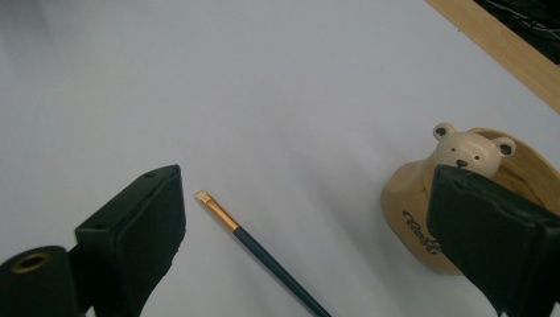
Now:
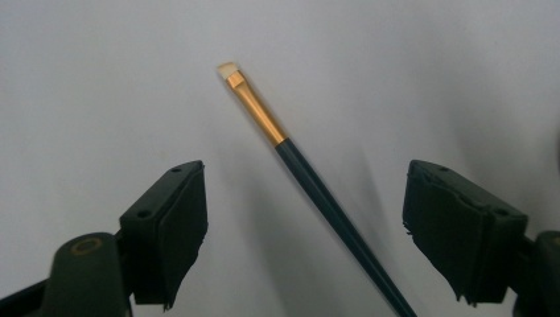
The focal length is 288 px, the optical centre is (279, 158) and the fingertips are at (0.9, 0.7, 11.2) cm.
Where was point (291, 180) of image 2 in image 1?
[244, 252]
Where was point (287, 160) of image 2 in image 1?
[240, 238]
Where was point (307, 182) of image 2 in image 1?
[255, 249]
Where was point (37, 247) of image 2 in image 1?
out of view
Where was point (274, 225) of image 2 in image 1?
[237, 282]
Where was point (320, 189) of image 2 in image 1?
[263, 252]
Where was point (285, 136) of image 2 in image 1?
[238, 225]
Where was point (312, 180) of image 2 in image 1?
[257, 247]
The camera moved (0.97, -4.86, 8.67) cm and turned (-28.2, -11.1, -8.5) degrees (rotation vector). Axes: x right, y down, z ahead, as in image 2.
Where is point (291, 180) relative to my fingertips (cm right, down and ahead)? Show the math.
Same point in image 1: (244, 252)
Lens distortion: small
Without the rotation = (244, 252) rotated by (28.2, 11.1, 8.5) degrees = (299, 105)
Disparity in y = 105 - 180 = -75 px
Pixels from centre = 105 - 158 = -53 px
Depth = (focal length * move down - pixels from centre * move ahead) / disparity = (288 * (-4.86) - (-53) * 8.67) / (-75) = (-1399.68 - (-459.51)) / (-75) = -940.17 / (-75) = 12.5 cm
Right of the camera = (x - centre x) * depth / focal length = (291 - 279) * 12.5 / 288 = 0.5 cm
Down from the camera = (y - centre y) * depth / focal length = (180 - 158) * 12.5 / 288 = 1.0 cm
From the fingertips = (right, down, depth) - fingertips = (0.5, 1.0, 12.5) - (0.9, 0.7, 11.2) = (-0.4, 0.3, 1.3) cm
Between the fingers? maybe
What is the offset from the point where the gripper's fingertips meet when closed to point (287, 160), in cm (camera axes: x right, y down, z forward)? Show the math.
Same point in image 1: (240, 238)
Lens distortion: small
Without the rotation = (240, 238) rotated by (28.2, 11.1, 8.5) degrees = (297, 91)
Disparity in y = 91 - 160 = -69 px
Pixels from centre = 91 - 158 = -67 px
Depth = (focal length * move down - pixels from centre * move ahead) / disparity = (288 * (-4.86) - (-67) * 8.67) / (-69) = (-1399.68 - (-580.89)) / (-69) = -818.79 / (-69) = 11.9 cm
Right of the camera = (x - centre x) * depth / focal length = (287 - 279) * 11.9 / 288 = 0.3 cm
Down from the camera = (y - centre y) * depth / focal length = (160 - 158) * 11.9 / 288 = 0.1 cm
From the fingertips = (right, down, depth) - fingertips = (0.3, 0.1, 11.9) - (0.9, 0.7, 11.2) = (-0.6, -0.6, 0.7) cm
Between the fingers? maybe
